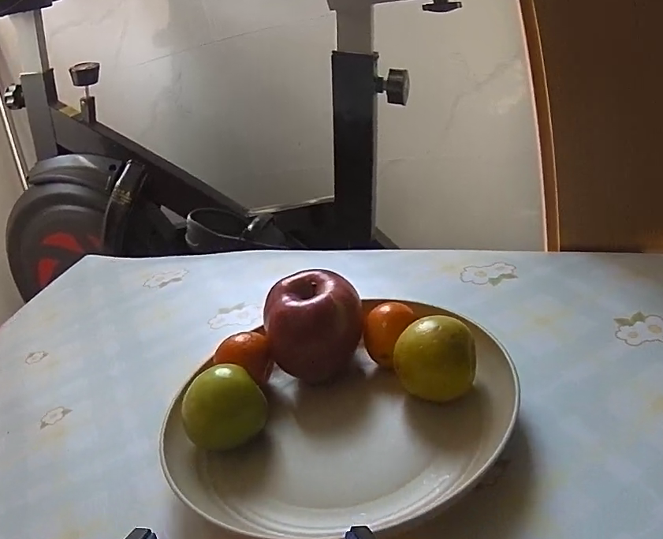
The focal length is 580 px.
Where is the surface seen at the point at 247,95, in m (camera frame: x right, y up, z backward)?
(-0.159, 0.361, -1.163)

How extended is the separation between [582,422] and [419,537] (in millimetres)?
113

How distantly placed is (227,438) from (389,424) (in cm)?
8.9

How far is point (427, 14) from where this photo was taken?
0.99 metres

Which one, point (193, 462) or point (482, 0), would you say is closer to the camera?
point (193, 462)

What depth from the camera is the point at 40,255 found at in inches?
44.40

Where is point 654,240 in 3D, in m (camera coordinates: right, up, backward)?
(0.286, 0.040, -0.467)

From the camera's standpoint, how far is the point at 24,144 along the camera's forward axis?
1.29m

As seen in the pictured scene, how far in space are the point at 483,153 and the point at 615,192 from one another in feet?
2.10

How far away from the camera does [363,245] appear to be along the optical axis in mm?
928

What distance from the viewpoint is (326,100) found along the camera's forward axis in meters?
1.13

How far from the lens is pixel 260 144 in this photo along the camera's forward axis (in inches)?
47.61

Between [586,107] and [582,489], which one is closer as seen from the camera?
[582,489]

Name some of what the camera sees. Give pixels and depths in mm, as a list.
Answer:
- beige round plate [357, 482]: 279 mm

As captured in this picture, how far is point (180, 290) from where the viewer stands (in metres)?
0.53

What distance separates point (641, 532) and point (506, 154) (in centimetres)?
93.4

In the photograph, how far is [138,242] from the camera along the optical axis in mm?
1030

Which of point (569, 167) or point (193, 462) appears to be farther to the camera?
point (569, 167)
